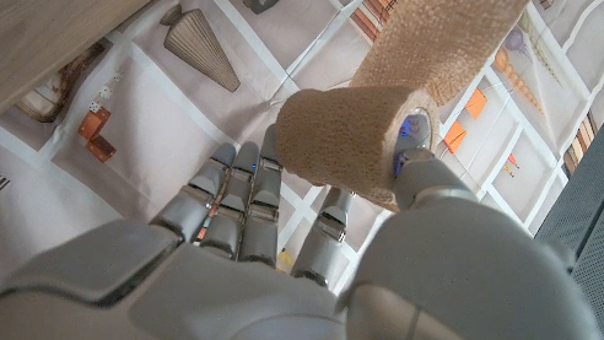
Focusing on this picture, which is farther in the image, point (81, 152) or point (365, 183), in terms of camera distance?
point (81, 152)

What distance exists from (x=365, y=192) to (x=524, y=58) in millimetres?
788

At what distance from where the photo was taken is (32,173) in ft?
1.12

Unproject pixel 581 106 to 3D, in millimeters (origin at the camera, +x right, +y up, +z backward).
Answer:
(702, 143, -758)

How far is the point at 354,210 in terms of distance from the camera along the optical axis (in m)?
0.49

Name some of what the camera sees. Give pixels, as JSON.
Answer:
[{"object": "small wrap roll", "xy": [348, 135]}]

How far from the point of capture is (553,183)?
2.310 feet

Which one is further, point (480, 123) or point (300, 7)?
point (480, 123)

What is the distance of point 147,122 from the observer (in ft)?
1.30

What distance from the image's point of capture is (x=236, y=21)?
454mm

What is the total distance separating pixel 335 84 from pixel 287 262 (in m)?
0.31

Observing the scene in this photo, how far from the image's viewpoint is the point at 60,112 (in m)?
0.36

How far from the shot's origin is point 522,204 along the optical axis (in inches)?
26.25

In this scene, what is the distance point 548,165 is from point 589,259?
88.7 cm

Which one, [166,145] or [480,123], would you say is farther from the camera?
[480,123]

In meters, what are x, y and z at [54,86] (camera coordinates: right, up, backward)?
(-0.334, 0.103, -0.360)

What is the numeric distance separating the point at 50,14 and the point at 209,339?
400 millimetres

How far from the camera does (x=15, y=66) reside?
304mm
